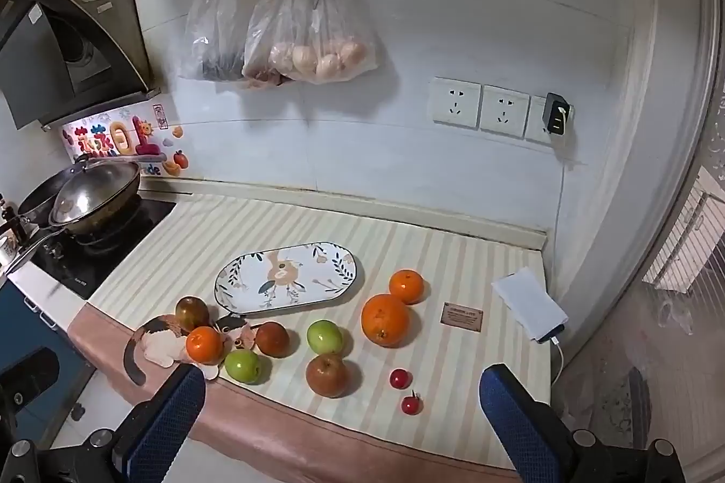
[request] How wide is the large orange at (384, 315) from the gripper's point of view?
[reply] Around 7.5 centimetres.
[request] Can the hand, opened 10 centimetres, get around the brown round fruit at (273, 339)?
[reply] Yes.
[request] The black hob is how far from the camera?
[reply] Around 76.0 centimetres.
